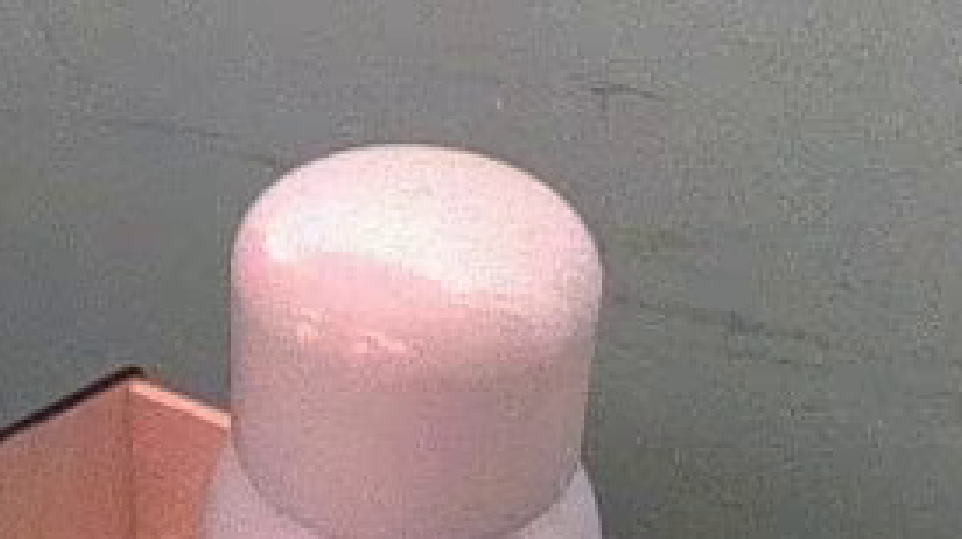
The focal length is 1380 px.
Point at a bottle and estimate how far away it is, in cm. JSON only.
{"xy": [404, 519], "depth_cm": 12.0}
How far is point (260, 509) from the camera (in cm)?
13.0
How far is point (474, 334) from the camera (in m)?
0.112
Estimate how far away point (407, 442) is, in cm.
11.5
